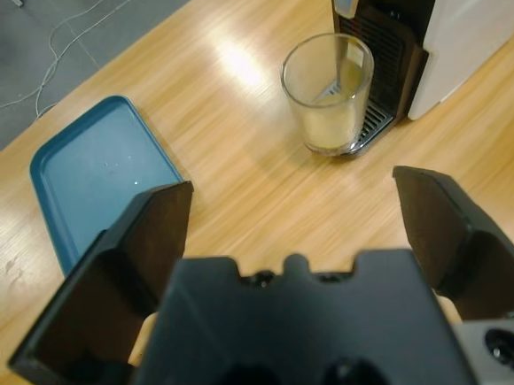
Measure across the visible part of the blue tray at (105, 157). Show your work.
Physical size: about 16.9 cm
Opposite edges: (44, 218), (150, 133)
Apparent size = sqrt((150 - 44)^2 + (218 - 133)^2) = 136 px
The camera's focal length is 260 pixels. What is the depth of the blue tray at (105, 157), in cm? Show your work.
Depth = focal length * physical size / apparent size = 260 * 16.9 / 136 = 32.3 cm
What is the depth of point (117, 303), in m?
0.075
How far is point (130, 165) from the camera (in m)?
0.338
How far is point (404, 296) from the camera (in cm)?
4.9
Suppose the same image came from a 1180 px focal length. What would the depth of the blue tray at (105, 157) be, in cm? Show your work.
Depth = focal length * physical size / apparent size = 1180 * 16.9 / 136 = 146.6 cm
